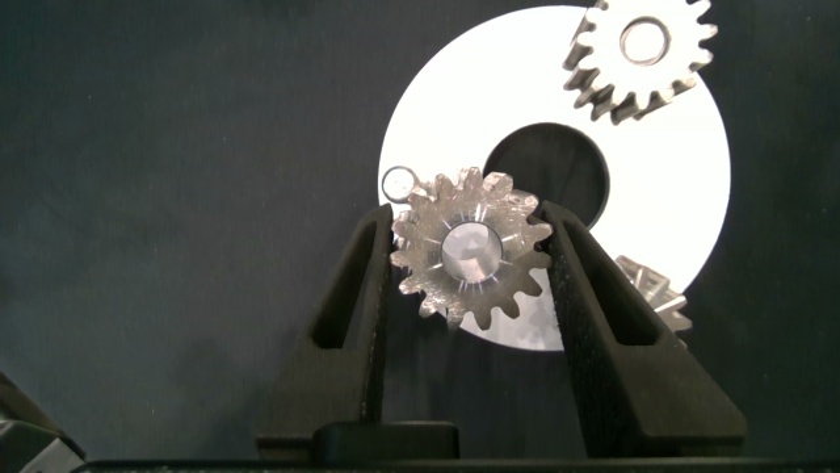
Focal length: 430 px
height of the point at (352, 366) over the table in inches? 5 in
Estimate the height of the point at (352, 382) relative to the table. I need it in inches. 5 in
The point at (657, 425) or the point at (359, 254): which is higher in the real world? the point at (657, 425)
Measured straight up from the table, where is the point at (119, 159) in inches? 0 in
